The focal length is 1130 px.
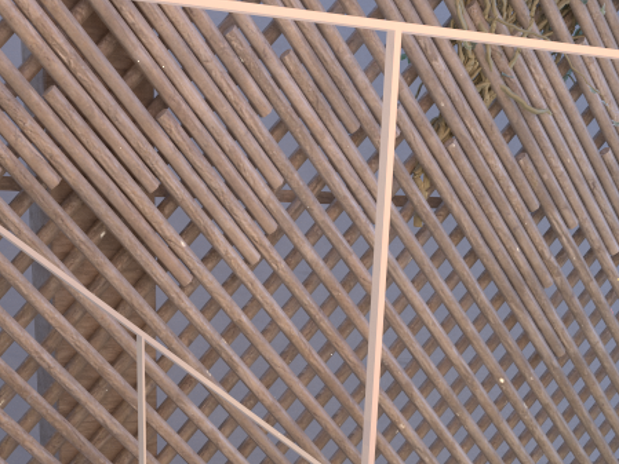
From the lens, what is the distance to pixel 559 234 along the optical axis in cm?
331

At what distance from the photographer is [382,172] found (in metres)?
1.32

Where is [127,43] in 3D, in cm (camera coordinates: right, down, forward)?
(-37, -35, 260)

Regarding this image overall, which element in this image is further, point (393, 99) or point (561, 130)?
point (561, 130)

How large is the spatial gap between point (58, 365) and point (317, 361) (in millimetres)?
668

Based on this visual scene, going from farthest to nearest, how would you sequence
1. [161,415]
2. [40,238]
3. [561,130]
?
1. [561,130]
2. [161,415]
3. [40,238]

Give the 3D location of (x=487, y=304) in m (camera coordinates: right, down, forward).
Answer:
(0.48, 0.19, 3.17)

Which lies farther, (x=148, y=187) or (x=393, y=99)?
(x=148, y=187)

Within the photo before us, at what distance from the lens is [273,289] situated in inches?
113

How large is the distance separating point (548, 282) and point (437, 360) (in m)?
1.55

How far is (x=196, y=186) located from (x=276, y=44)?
1.80 m

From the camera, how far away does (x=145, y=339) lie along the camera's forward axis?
200 cm

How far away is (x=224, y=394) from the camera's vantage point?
209cm

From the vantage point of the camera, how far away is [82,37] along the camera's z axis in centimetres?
254

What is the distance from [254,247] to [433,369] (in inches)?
23.5

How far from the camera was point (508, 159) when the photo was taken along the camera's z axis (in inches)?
125

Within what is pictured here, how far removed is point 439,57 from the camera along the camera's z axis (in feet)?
9.95

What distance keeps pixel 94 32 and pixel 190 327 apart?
24.9 inches

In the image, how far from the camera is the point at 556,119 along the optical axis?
10.7ft

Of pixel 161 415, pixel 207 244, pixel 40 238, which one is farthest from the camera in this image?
pixel 207 244

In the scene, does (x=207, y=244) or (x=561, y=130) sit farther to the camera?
(x=207, y=244)

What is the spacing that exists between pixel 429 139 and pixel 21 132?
101cm

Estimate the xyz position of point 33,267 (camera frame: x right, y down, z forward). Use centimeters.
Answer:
(-62, 8, 271)
